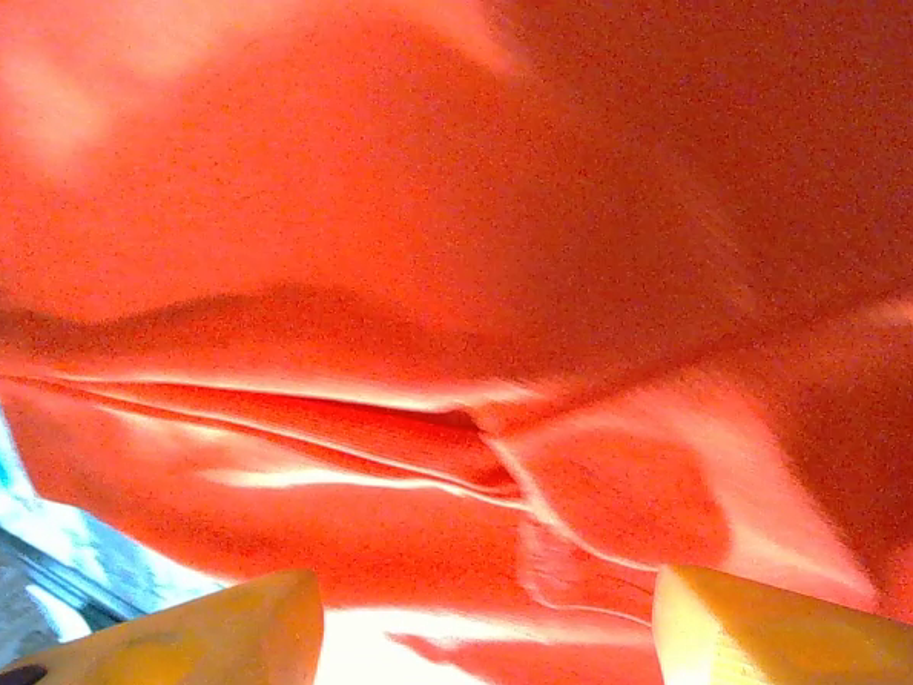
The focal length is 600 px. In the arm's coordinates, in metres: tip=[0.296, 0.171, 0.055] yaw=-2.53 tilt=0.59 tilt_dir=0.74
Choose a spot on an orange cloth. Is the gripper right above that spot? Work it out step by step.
Orange cloth: at (471, 307)
Going straight down, the gripper lands at: (601, 452)
Gap right in the picture ≈ -0.032 m
Gap up in the picture ≈ 0.026 m
Picture right, in the arm's axes = (cos(yaw), sin(yaw)) = (cos(-2.53), sin(-2.53)) = (-0.819, -0.574)
Picture up, in the arm's axes = (-sin(yaw), cos(yaw)) = (0.574, -0.819)
Move = gap right × picture right + gap up × picture up = -0.032 × (-0.819, -0.574) + 0.026 × (0.574, -0.819) = (0.041, -0.003) m
Target = tip + move = (0.296, 0.171) + (0.041, -0.003) = (0.337, 0.168) m
Distance to move = √(0.041² + (-0.003)²) = 0.041 m
Lined up (within 0.02 m)? 0.041 ≥ 0.02, so no
